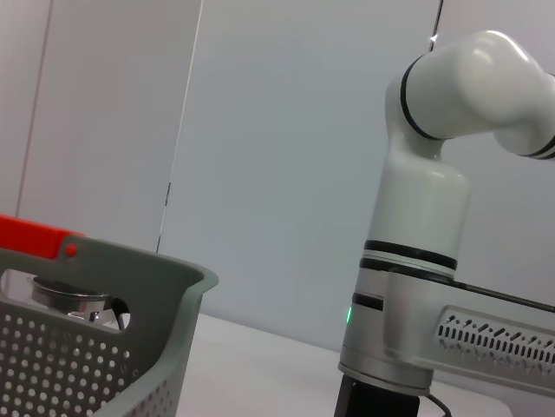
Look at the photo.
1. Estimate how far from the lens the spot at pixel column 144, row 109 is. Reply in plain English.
Close to 92.7 centimetres.
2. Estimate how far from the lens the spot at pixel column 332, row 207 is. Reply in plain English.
Close to 87.2 centimetres.
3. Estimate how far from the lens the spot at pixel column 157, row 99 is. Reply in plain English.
Close to 92.2 centimetres.
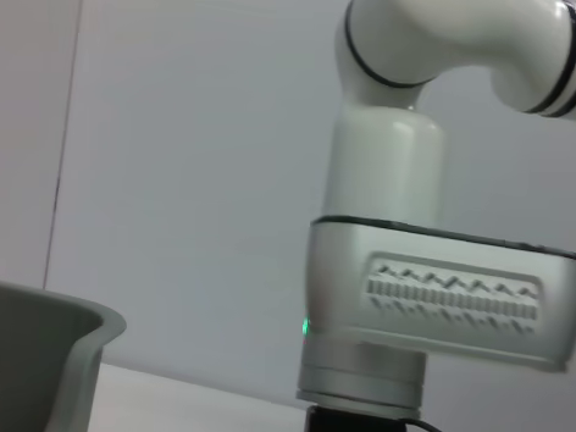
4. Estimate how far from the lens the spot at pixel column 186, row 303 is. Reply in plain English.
Close to 88.2 centimetres.
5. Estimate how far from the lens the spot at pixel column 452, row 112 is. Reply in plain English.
Close to 83.2 centimetres.
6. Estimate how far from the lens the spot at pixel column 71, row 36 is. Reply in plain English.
Close to 87.2 centimetres.
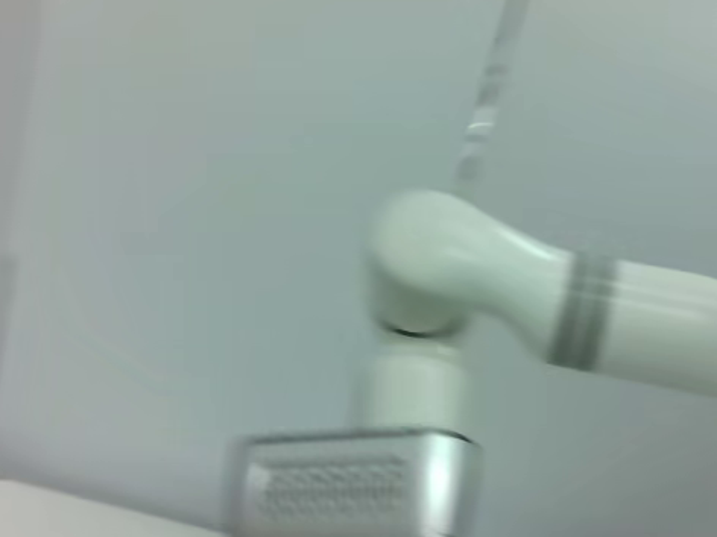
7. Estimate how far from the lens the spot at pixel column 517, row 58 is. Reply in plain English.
Close to 79.4 centimetres.
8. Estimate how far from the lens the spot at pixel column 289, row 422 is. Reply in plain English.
Close to 86.4 centimetres.
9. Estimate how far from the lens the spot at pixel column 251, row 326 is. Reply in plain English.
Close to 85.3 centimetres.
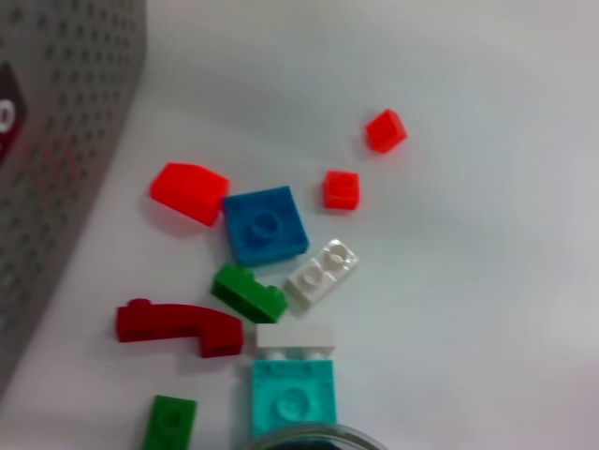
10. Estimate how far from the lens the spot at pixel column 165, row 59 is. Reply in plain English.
Close to 30.3 centimetres.
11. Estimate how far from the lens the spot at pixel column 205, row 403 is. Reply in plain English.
Close to 21.9 centimetres.
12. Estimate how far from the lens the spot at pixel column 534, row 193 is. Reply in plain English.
Close to 29.8 centimetres.
